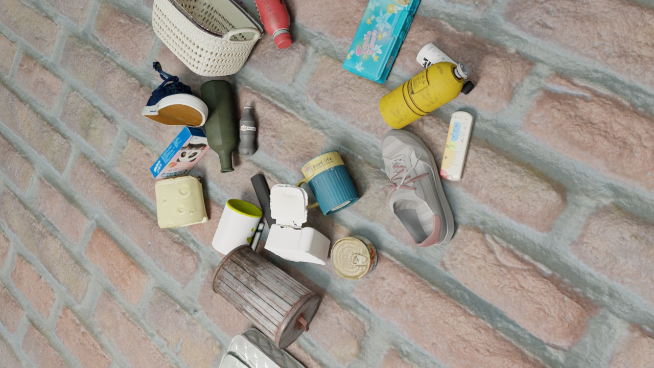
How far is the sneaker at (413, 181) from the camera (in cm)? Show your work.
Edges: (393, 129), (432, 245)
True size across the view ≈ 22.1 cm
Size in pixels = √((432 - 393)² + (245 - 129)²) = 122 px
Focal length ≈ 470 px
Depth = focal length × true size / size in pixels = 470 × 22.1 / 122 = 85.1 cm
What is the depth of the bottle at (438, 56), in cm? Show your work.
Edges: (420, 49), (473, 88)
True size across the view ≈ 11.8 cm
Size in pixels = √((473 - 420)² + (88 - 49)²) = 66 px
Depth = focal length × true size / size in pixels = 470 × 11.8 / 66 = 84.0 cm
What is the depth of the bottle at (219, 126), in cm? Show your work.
Edges: (216, 79), (226, 172)
True size across the view ≈ 21.4 cm
Size in pixels = √((226 - 216)² + (172 - 79)²) = 94 px
Depth = focal length × true size / size in pixels = 470 × 21.4 / 94 = 107.0 cm
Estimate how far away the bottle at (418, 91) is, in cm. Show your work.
Edges: (382, 118), (466, 67)
True size across the view ≈ 17.1 cm
Size in pixels = √((466 - 382)² + (118 - 67)²) = 98 px
Depth = focal length × true size / size in pixels = 470 × 17.1 / 98 = 82.0 cm
